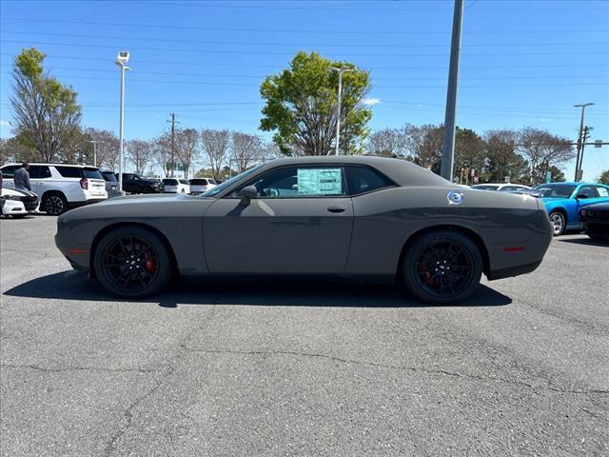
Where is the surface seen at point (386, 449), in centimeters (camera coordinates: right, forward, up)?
(39, 191, -105)

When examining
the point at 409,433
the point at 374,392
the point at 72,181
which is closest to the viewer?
the point at 409,433

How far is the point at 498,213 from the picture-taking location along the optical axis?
153 inches

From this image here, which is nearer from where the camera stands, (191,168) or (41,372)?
(41,372)

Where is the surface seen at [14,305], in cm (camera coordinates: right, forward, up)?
(-283, 393, -75)

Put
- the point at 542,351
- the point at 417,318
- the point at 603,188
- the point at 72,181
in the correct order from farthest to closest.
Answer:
the point at 72,181
the point at 603,188
the point at 417,318
the point at 542,351

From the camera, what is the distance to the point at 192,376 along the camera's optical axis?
8.49 ft

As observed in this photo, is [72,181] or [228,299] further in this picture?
[72,181]

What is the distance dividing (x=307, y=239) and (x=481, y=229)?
1.70m

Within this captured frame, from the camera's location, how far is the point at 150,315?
367 centimetres

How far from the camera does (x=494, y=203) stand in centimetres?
391

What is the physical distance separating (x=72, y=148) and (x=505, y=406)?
37.1 m

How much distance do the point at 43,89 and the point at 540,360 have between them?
3017 centimetres

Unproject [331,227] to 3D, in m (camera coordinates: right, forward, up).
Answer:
(0.26, 3.85, 0.01)

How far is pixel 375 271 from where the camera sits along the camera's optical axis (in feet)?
12.9

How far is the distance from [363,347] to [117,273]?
8.71 ft

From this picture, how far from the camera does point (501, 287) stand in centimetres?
476

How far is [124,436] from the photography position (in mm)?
2021

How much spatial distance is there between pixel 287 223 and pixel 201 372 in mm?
1670

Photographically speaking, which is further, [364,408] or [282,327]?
[282,327]

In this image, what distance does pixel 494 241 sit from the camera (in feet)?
12.8

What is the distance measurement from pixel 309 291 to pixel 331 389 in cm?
198

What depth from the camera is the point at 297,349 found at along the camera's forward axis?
2959 mm
